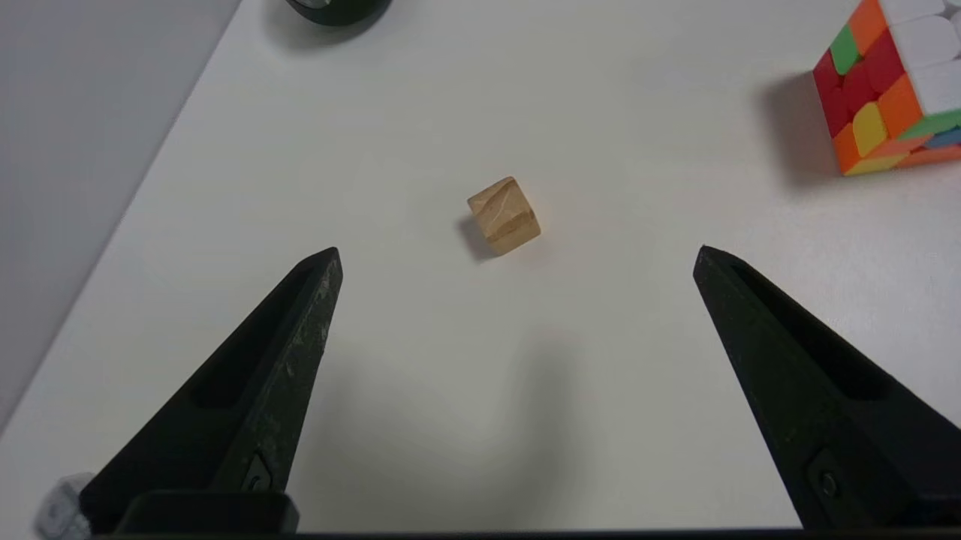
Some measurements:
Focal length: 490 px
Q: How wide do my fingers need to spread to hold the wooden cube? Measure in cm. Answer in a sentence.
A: The width across the wooden cube works out to 2.7 centimeters.
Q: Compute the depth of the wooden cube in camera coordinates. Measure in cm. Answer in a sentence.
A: The camera's distance to the wooden cube comes out to 22.3 centimeters.
